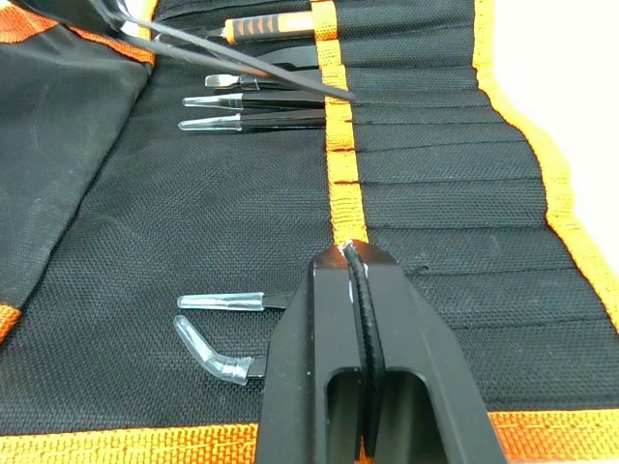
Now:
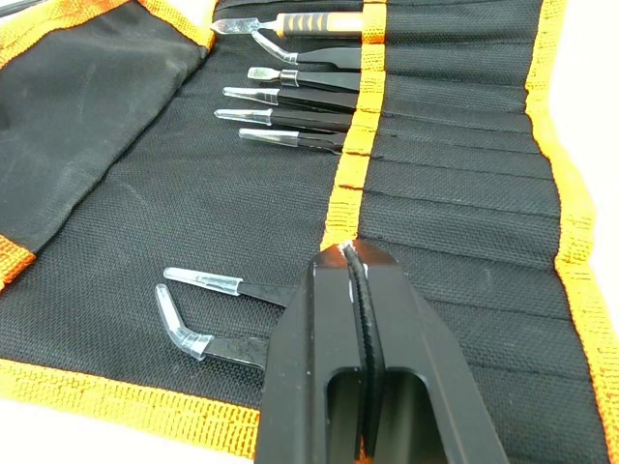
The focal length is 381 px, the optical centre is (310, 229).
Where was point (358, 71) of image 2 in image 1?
[317, 67]
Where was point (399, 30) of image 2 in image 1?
[350, 24]
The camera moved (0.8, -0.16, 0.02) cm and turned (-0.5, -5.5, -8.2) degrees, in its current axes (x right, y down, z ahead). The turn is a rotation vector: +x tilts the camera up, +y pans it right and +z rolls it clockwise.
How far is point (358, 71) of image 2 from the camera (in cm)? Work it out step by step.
Same point in image 1: (317, 67)
Lens distortion: small
Corrected for the turn = (317, 67) rotated by (0.5, 5.5, 8.2) degrees = (377, 67)
Parallax in x = 377 - 358 = 19 px
Pixels from centre = 377 - 310 = 67 px
Depth = (focal length * move right - pixels from centre * move ahead) / parallax = (381 * 0.8 - 67 * 0.02) / 19 = (304.8 - 1.34) / 19 = 303.46 / 19 = 16.0 cm
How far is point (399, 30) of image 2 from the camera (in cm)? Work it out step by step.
Same point in image 1: (350, 24)
Lens distortion: small
Corrected for the turn = (350, 24) rotated by (0.5, 5.5, 8.2) degrees = (418, 26)
Parallax in x = 418 - 399 = 19 px
Pixels from centre = 418 - 310 = 108 px
Depth = (focal length * move right - pixels from centre * move ahead) / parallax = (381 * 0.8 - 108 * 0.02) / 19 = (304.8 - 2.16) / 19 = 302.64 / 19 = 15.9 cm
